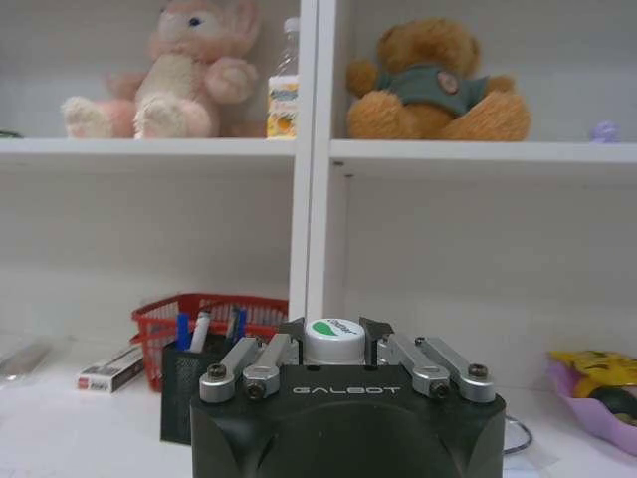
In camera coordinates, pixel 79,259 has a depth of 75 cm.
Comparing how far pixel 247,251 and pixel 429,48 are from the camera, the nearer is pixel 429,48.
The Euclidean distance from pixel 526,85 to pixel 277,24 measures 42 cm.
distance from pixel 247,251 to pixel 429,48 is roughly 43 cm
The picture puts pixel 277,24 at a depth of 66 cm.
